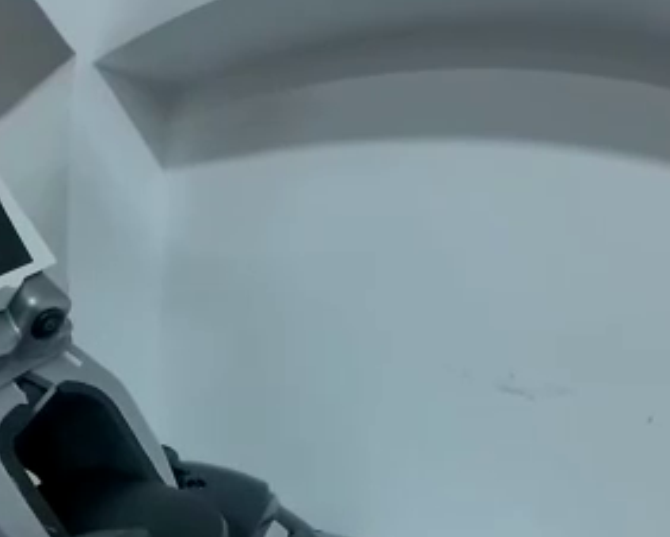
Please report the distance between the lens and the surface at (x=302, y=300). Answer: 50.6 cm
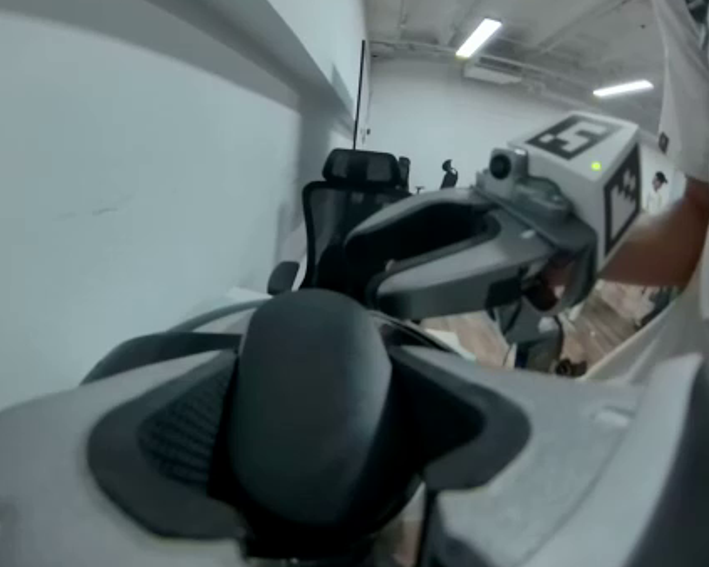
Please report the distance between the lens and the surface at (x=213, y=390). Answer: 8.3 cm
